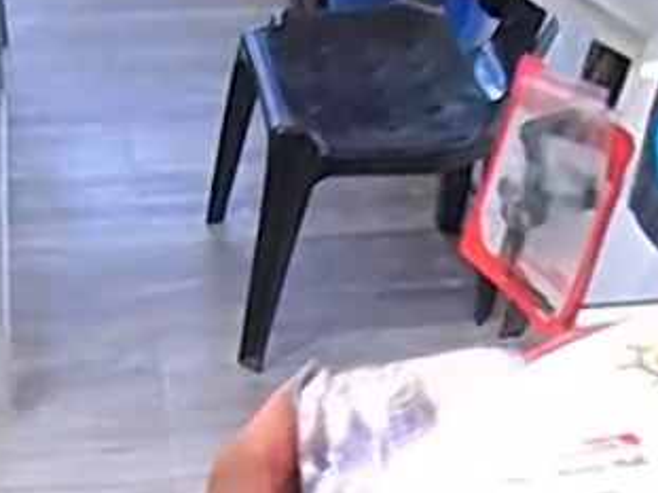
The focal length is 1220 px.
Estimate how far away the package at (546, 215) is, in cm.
75.7
